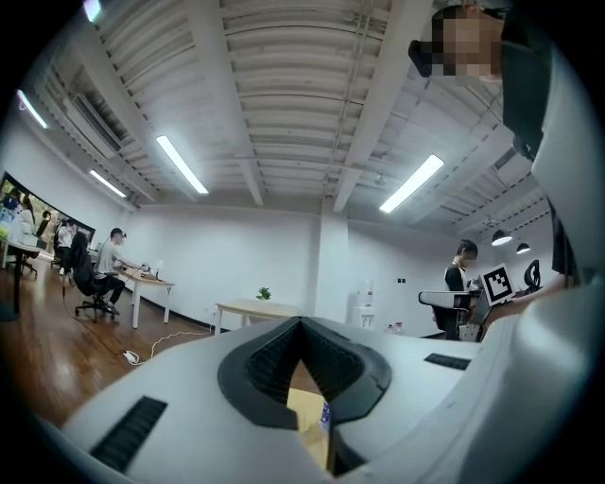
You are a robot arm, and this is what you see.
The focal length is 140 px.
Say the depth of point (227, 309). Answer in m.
Point (227, 309) is at a depth of 1.39 m.
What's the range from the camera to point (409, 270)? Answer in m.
In this image, the depth of point (409, 270) is roughly 2.44 m.
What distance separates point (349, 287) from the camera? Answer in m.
From where the picture was taken, point (349, 287) is about 2.37 m away.
